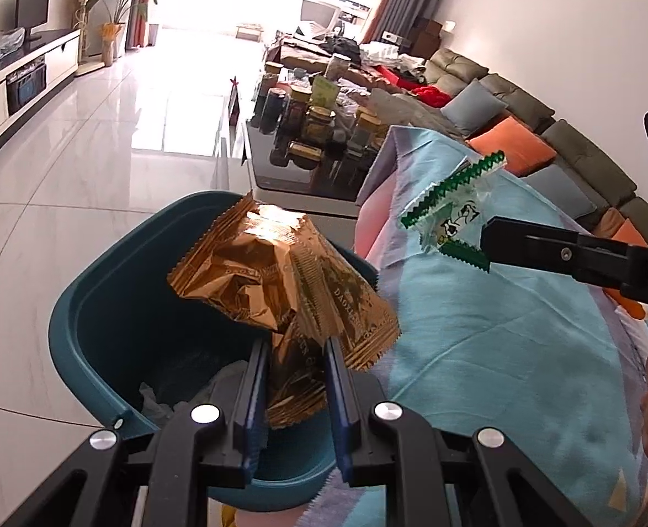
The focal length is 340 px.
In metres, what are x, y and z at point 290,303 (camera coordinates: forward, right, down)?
(0.119, -0.012, 0.014)

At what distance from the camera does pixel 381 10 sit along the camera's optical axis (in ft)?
8.986

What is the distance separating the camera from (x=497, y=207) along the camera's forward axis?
30.2 cm

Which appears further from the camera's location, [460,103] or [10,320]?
[460,103]

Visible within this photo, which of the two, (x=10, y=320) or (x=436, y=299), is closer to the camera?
(x=436, y=299)

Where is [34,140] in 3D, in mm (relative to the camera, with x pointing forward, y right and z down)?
(1135, -1420, -617)

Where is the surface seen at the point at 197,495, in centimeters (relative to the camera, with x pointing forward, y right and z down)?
(5.0, -2.3, 4.5)

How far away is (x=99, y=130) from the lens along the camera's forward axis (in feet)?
4.492

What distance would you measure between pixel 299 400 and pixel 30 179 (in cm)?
152.6

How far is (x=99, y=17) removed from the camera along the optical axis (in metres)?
1.723

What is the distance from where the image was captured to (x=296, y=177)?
34.41 inches

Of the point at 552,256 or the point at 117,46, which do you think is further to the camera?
the point at 117,46

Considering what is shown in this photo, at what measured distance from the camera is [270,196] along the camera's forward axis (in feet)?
2.555

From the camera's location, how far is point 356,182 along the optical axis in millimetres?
977

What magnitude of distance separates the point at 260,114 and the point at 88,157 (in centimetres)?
83.5

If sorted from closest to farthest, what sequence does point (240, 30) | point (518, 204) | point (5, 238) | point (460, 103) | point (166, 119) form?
point (518, 204), point (5, 238), point (166, 119), point (460, 103), point (240, 30)

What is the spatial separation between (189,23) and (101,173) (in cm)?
345.0

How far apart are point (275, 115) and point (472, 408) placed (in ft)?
3.714

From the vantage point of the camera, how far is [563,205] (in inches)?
54.64

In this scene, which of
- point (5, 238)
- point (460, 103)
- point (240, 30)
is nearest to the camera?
point (5, 238)

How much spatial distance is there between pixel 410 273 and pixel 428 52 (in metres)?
3.541

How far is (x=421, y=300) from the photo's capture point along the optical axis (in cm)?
18.9

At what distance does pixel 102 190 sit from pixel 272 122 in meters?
0.718
